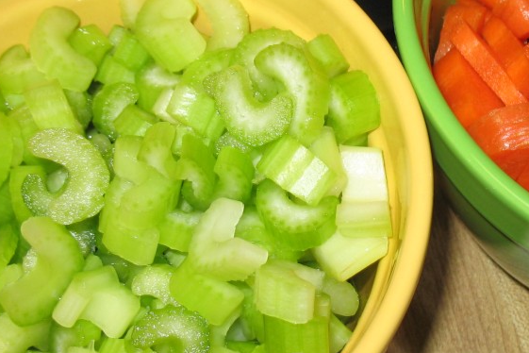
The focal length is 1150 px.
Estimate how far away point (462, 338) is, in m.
0.343
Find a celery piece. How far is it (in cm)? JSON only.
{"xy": [42, 272], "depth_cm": 27.4}
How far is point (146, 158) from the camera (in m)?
0.282
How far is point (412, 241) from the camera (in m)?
0.271
